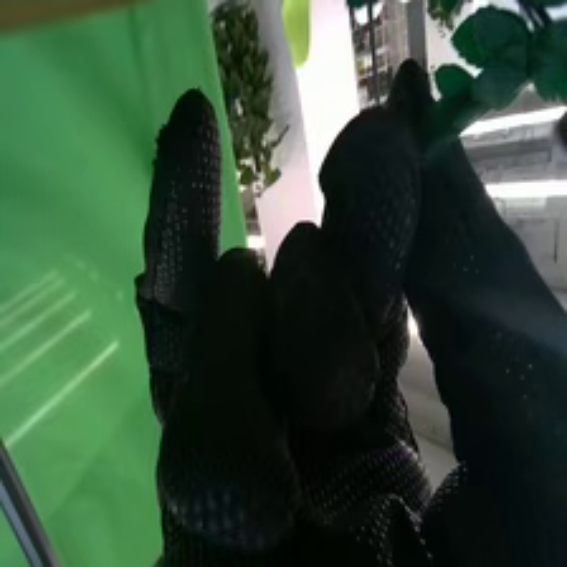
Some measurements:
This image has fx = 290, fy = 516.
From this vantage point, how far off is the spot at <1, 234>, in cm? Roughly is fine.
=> 75 cm.
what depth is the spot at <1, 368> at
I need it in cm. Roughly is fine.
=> 75 cm.
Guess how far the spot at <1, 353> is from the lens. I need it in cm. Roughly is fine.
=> 75 cm.
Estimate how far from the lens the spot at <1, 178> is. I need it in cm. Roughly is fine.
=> 74 cm.
